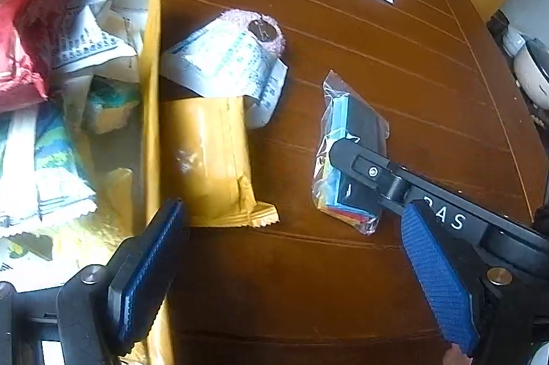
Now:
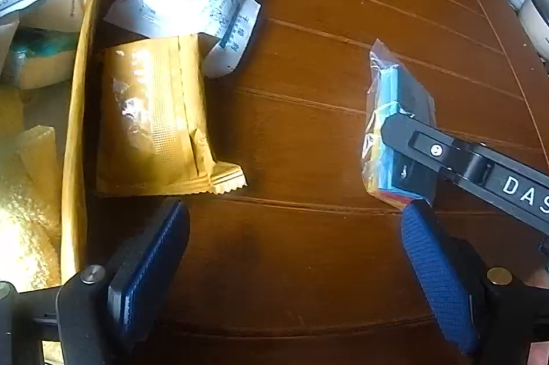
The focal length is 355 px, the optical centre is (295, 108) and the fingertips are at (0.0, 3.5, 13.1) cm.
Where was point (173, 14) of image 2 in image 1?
[218, 74]
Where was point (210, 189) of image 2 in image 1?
[249, 223]
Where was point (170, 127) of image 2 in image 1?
[221, 173]
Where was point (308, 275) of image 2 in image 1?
[325, 295]
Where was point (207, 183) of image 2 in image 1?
[246, 218]
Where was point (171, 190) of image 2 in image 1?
[217, 223]
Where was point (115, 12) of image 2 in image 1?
[165, 66]
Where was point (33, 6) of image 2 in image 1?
[107, 63]
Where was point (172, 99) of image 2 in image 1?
[223, 150]
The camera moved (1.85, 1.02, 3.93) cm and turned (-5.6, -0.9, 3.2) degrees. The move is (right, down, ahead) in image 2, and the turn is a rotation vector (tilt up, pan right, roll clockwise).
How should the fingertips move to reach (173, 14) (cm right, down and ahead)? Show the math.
Same point in image 1: (218, 74)
Lens distortion: too large to triangulate
Depth by eye ≈ 18.2 cm
Right of the camera ≈ -6.7 cm
Down from the camera ≈ -5.1 cm
From the fingertips = (right, down, depth) − fingertips = (-6.7, -5.1, 18.2) − (0.0, 3.5, 13.1) = (-6.7, -8.6, 5.1) cm
Between the fingers? no
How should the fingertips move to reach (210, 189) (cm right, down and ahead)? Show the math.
Same point in image 1: (249, 223)
Lens distortion: small
Corrected for the turn = (249, 223) rotated by (5.6, 0.9, -3.2) degrees = (261, 188)
Disparity in x = 261 − 210 = 51 px
Pixels from centre = 261 − 295 = -34 px
Depth = (focal length × move right − pixels from centre × move ahead) / disparity = (355 × 1.85 − (-34) × 3.93) / 51 = (656.75 − (-133.62)) / 51 = 790.37 / 51 = 15.5 cm
Right of the camera ≈ -3.8 cm
Down from the camera ≈ 3.7 cm
From the fingertips = (right, down, depth) − fingertips = (-3.8, 3.7, 15.5) − (0.0, 3.5, 13.1) = (-3.8, 0.2, 2.4) cm
Between the fingers? no
